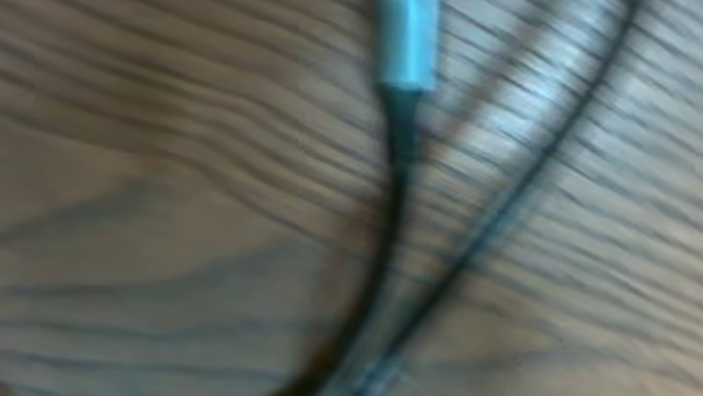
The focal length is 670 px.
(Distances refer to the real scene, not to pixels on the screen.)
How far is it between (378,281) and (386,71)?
0.04 m

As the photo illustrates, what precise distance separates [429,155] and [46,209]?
0.247 ft

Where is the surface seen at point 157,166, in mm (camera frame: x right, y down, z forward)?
(-37, -6, 136)

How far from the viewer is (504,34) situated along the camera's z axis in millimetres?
130

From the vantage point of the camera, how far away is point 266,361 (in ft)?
0.47

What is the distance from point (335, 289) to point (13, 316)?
6.5 cm

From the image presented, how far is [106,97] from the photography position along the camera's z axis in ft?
0.44

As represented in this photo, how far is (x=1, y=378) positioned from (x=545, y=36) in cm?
13.1

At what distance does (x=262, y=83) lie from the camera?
0.13 meters

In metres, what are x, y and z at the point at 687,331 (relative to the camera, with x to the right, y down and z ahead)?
(0.077, 0.030, 0.143)

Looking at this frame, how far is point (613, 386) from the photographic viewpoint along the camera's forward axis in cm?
14.6

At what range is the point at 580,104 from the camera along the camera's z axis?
0.434ft

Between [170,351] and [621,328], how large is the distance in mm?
98

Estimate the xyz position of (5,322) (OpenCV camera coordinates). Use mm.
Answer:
(-69, 26, 142)

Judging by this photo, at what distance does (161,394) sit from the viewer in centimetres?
14.6

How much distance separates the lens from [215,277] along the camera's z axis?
14.0cm

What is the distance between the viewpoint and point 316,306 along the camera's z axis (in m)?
0.14
